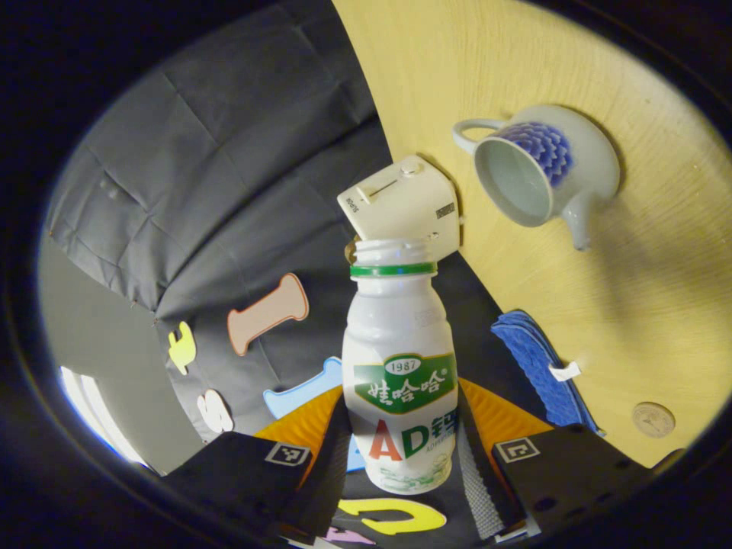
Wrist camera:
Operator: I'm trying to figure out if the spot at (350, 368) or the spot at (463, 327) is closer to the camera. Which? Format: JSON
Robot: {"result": "spot at (350, 368)"}
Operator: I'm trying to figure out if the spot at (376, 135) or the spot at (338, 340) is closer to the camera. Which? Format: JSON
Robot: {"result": "spot at (338, 340)"}
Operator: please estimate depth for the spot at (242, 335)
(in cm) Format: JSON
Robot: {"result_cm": 66.7}
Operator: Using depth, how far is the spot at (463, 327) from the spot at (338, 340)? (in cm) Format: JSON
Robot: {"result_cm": 28.9}
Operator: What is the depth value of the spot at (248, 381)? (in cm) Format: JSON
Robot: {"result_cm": 61.3}
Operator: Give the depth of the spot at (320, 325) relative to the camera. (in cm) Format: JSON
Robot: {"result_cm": 58.3}
